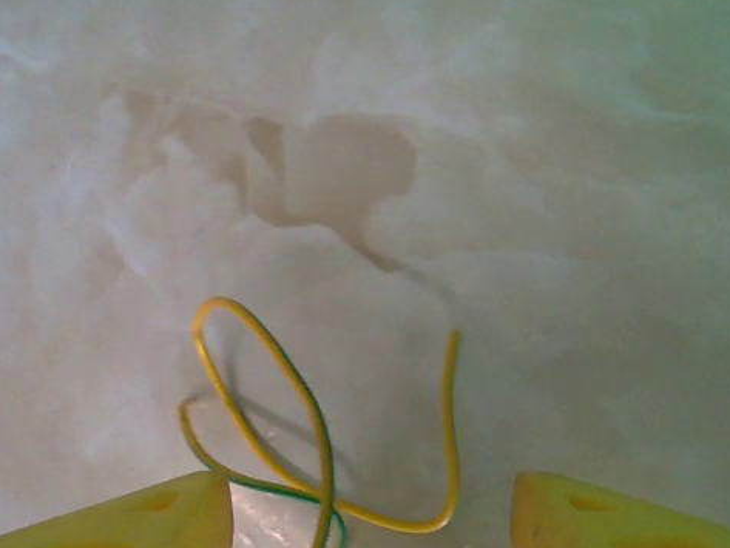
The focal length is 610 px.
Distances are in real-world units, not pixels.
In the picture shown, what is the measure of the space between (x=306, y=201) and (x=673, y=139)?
6.7 centimetres

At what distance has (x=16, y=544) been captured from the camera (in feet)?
0.23

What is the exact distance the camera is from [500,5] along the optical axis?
112 mm

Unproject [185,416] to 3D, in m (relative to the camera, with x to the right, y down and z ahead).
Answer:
(-0.038, 0.030, 0.127)

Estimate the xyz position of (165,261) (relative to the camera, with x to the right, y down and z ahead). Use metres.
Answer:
(-0.044, -0.003, 0.134)

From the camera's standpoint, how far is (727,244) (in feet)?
0.31

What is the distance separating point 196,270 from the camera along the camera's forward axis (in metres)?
0.13

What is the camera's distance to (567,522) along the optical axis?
0.07 meters

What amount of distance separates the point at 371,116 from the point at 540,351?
5.5 centimetres

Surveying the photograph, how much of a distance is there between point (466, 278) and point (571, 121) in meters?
0.03

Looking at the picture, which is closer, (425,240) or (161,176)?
(425,240)

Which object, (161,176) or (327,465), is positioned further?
(161,176)

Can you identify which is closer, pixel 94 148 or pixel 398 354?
pixel 398 354

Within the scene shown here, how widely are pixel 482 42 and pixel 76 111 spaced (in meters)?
0.10

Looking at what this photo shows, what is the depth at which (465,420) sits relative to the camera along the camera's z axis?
0.348 feet

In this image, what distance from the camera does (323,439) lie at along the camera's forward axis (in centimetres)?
11.5

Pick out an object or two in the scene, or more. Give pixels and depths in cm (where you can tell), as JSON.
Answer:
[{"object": "yellow-green cable", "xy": [323, 491]}, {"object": "table", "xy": [338, 82], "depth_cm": 12.3}, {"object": "mottled desk", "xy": [570, 128], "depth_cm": 10.5}]

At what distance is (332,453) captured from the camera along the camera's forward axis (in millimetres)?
114
